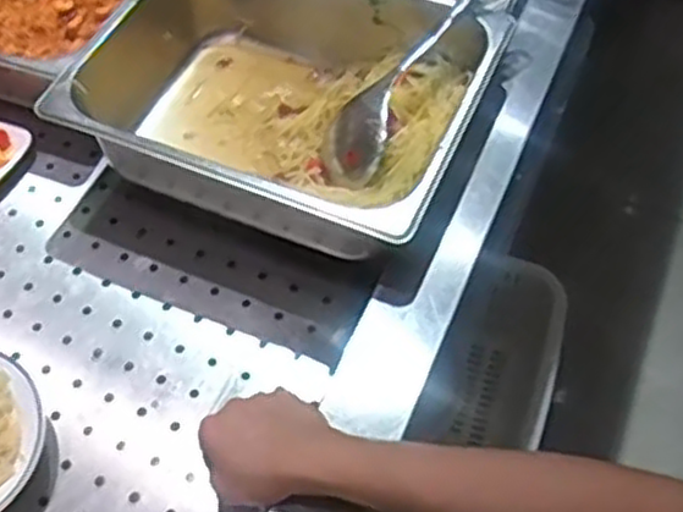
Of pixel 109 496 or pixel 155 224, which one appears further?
pixel 155 224

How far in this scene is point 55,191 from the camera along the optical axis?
2.553 ft

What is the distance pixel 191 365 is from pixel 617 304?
125.7 centimetres

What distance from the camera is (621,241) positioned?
69.22 inches

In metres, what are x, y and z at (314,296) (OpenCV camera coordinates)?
(-0.023, 0.033, 0.718)

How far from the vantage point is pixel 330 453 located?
1.685 ft

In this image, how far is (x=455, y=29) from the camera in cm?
75.8

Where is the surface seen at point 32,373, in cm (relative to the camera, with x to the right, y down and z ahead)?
(-24.8, 9.4, 67.7)

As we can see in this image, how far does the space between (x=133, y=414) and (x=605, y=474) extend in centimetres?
36.5

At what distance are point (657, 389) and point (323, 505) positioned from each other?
122.1cm

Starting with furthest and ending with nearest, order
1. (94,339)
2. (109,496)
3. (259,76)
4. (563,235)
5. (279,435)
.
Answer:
(563,235) > (259,76) > (94,339) > (109,496) > (279,435)

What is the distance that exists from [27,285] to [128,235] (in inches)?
3.79

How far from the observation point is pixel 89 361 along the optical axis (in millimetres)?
689

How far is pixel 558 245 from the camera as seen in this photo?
1.73m

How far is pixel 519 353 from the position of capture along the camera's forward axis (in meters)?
1.10

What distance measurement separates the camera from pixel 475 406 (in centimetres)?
109.7

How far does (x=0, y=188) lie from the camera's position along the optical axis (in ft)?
2.55

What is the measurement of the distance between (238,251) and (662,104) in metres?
1.30

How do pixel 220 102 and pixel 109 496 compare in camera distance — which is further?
pixel 220 102

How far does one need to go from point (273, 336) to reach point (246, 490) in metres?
0.18

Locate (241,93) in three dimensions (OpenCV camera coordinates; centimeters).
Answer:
(-9.8, -15.8, 82.8)

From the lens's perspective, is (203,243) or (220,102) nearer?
(203,243)

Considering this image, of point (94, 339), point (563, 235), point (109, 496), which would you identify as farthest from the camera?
point (563, 235)
